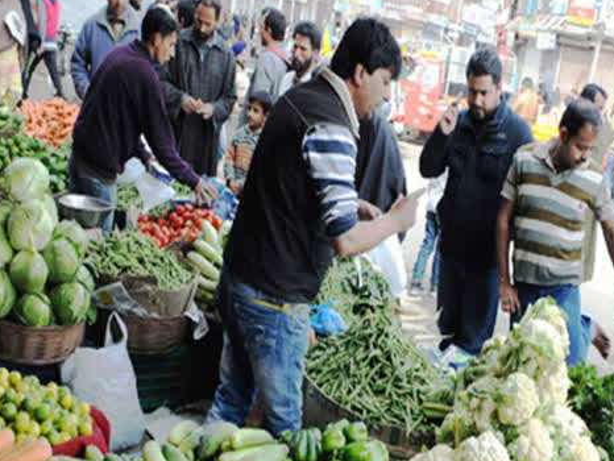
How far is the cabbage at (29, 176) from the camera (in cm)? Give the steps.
Edge pixels: (3, 179), (50, 179)
Actual size ~ 28.3 cm
Apparent size = 50 - 3 = 47 px
Focal length ~ 810 px
Depth = focal length * actual size / apparent size = 810 * 28.3 / 47 = 487.7 cm
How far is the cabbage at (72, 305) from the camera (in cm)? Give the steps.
Edge pixels: (70, 281), (70, 325)
Actual size ~ 22.5 cm
Apparent size = 325 - 281 = 44 px
Depth = focal length * actual size / apparent size = 810 * 22.5 / 44 = 414.2 cm
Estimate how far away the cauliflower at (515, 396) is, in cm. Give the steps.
Edge pixels: (518, 372), (518, 427)
Actual size ~ 19.8 cm
Apparent size = 427 - 372 = 55 px
Depth = focal length * actual size / apparent size = 810 * 19.8 / 55 = 291.6 cm
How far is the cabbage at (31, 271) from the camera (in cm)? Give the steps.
Edge pixels: (28, 251), (28, 293)
Actual size ~ 21.5 cm
Apparent size = 293 - 251 = 42 px
Depth = focal length * actual size / apparent size = 810 * 21.5 / 42 = 414.6 cm
